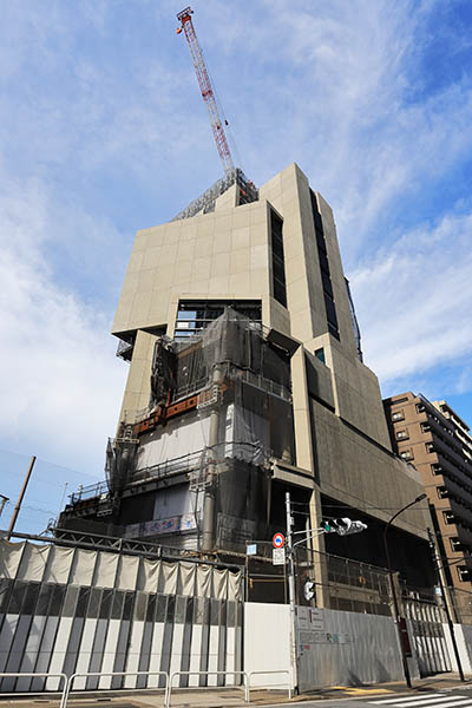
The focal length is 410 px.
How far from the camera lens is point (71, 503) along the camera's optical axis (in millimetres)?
41062

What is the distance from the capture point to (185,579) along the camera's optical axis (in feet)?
60.9

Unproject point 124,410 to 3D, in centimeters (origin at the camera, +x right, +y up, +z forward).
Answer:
(-1079, -542, 4003)

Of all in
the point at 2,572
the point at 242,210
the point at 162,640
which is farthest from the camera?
the point at 242,210

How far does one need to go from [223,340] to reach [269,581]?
1719 cm

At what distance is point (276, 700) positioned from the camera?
14.0 metres

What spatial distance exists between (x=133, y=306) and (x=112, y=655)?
37.0m

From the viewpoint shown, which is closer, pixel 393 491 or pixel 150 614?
pixel 150 614

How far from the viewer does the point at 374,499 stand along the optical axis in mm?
39250

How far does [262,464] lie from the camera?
28.7m

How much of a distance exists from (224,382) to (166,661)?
57.7 ft

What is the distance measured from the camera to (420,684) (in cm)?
2083

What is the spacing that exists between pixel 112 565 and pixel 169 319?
27.9 metres

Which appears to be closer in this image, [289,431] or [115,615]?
[115,615]

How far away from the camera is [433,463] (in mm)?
69375

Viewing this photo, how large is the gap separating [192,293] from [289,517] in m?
30.7

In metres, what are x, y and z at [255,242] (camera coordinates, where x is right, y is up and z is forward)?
(2.26, 12.96, 48.06)

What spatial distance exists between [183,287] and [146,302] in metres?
4.53

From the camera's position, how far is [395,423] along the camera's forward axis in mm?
76938

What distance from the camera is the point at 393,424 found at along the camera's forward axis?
3036 inches

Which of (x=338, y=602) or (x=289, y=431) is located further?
(x=289, y=431)

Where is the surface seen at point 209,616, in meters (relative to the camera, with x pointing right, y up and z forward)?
(-1.17, -11.53, 18.17)

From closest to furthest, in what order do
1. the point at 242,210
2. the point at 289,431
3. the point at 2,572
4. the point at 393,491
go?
the point at 2,572
the point at 289,431
the point at 393,491
the point at 242,210
